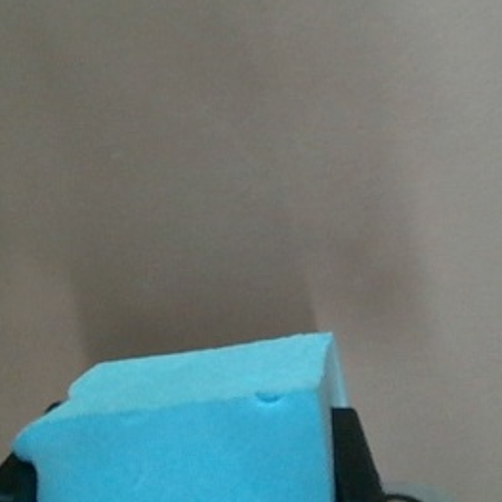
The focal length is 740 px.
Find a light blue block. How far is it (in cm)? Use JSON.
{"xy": [186, 464], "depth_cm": 11.6}
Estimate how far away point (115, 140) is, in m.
0.234
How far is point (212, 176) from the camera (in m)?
0.225
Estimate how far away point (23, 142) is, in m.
0.243
